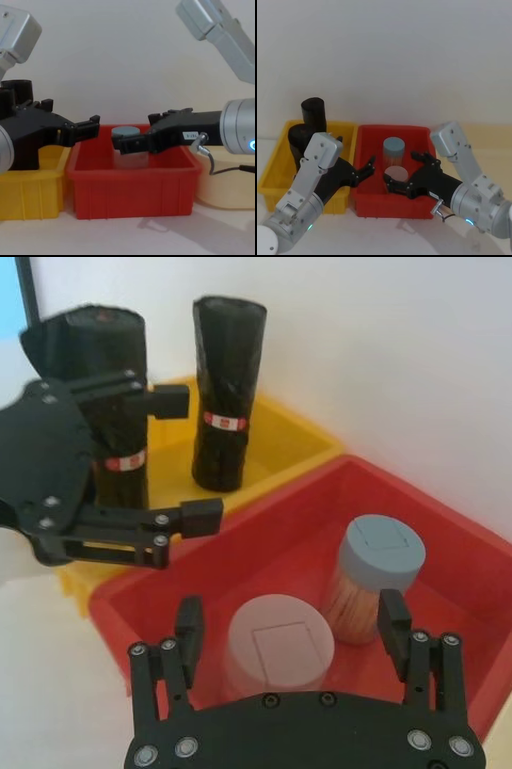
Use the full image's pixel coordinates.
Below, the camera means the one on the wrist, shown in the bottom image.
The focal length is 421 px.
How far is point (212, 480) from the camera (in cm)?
36.9
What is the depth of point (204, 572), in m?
0.262
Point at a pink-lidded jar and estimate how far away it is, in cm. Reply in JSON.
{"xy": [278, 647], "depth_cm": 18.4}
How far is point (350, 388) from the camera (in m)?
0.364
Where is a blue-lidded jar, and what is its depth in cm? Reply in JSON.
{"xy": [382, 566], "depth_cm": 23.5}
